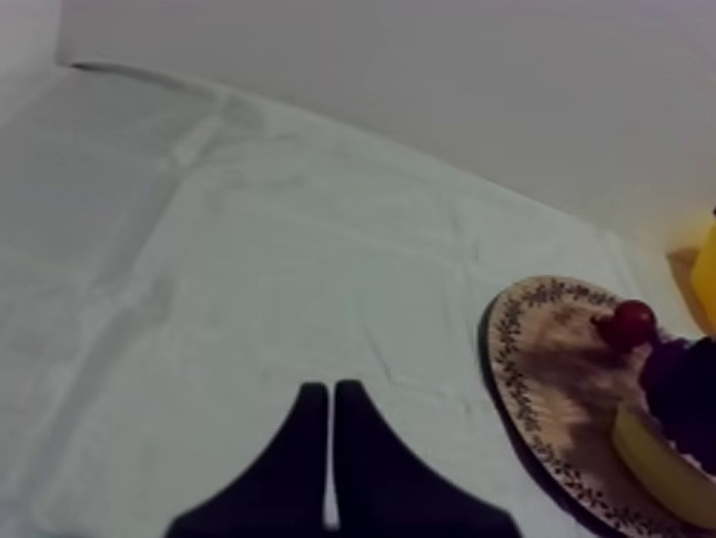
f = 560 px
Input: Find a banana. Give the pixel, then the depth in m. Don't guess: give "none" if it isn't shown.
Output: column 675, row 471, 0.356 metres
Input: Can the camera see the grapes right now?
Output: Yes.
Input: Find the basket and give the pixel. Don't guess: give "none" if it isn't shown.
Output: none
